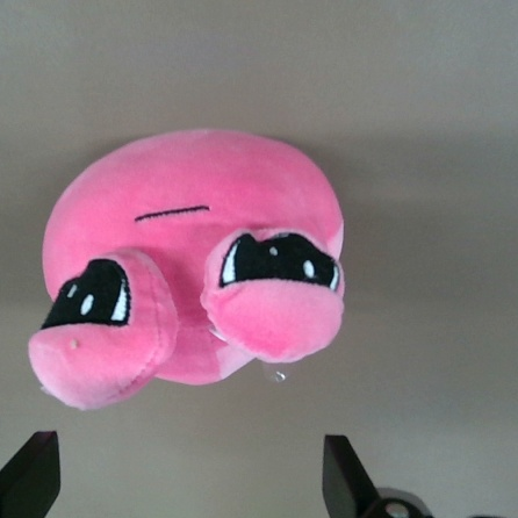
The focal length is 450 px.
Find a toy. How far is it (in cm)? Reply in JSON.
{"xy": [193, 244], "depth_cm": 19.8}
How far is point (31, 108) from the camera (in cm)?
30.7
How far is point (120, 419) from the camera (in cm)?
43.1
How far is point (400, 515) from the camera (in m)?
0.101
